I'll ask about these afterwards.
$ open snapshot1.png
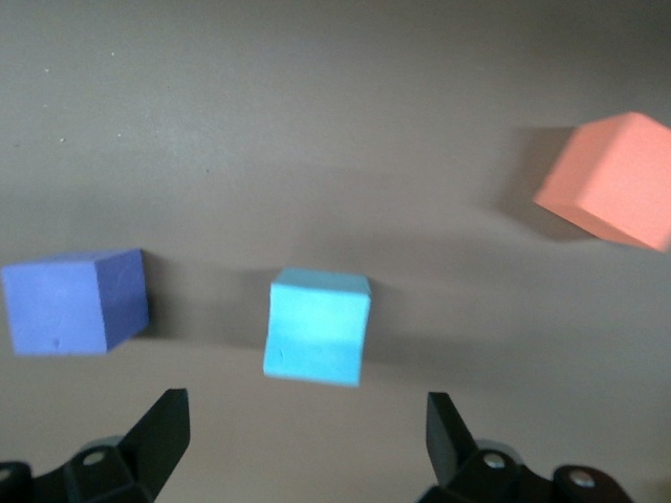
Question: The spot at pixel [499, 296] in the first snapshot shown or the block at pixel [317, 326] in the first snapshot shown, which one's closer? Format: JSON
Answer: {"estimate": "block at pixel [317, 326] in the first snapshot shown"}

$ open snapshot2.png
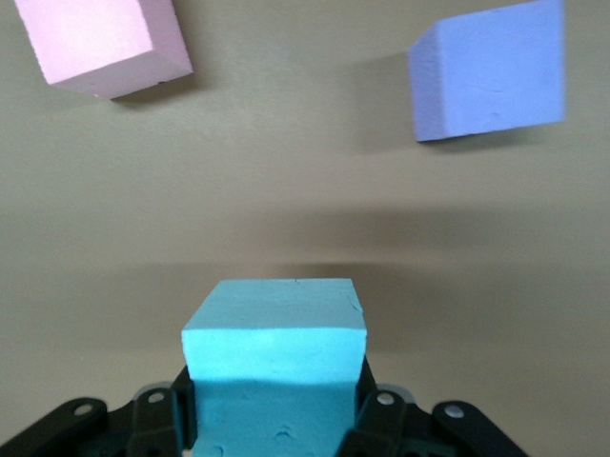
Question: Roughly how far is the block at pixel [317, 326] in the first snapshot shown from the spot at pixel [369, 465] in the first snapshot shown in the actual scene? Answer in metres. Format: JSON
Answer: {"estimate_m": 0.159}

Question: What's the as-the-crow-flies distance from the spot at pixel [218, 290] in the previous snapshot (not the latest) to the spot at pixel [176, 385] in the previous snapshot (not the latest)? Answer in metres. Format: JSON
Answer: {"estimate_m": 0.090}

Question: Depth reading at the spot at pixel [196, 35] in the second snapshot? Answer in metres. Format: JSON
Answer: {"estimate_m": 0.251}

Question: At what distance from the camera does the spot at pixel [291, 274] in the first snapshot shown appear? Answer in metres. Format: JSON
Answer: {"estimate_m": 0.293}

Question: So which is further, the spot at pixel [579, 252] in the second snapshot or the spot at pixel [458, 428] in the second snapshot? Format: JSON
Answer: {"estimate": "spot at pixel [579, 252] in the second snapshot"}

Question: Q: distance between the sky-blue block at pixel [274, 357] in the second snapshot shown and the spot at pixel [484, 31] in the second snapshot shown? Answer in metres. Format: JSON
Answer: {"estimate_m": 0.186}

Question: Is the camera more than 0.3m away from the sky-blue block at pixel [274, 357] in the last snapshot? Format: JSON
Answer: {"estimate": false}

